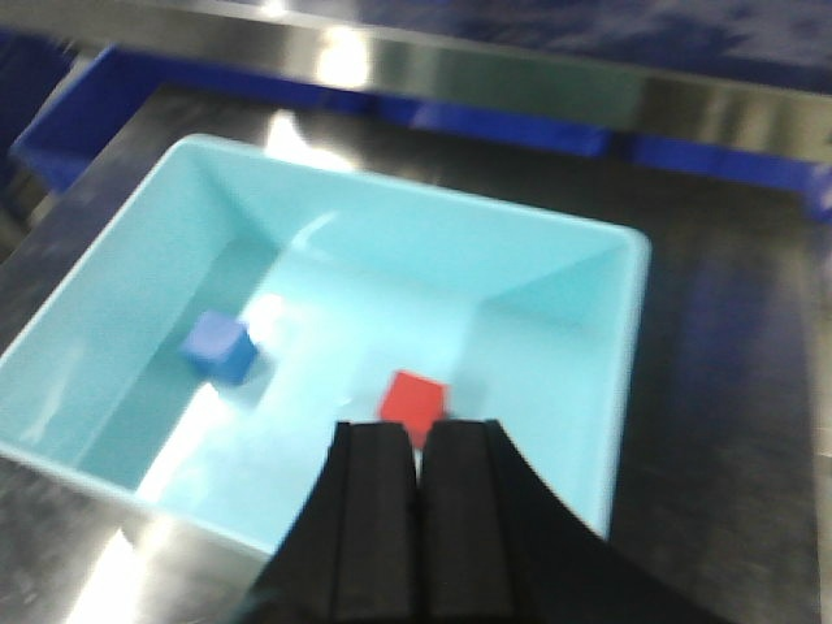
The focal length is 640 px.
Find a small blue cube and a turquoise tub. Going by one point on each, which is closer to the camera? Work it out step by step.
Small blue cube: at (221, 350), depth ~ 42.9 cm
Turquoise tub: at (359, 278), depth ~ 50.8 cm
Compare the depths: 42.9 < 50.8
Closer: small blue cube
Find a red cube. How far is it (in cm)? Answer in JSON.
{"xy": [414, 399], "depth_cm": 40.3}
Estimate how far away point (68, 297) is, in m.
0.38
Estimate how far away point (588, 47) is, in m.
0.53
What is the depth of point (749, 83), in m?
0.48
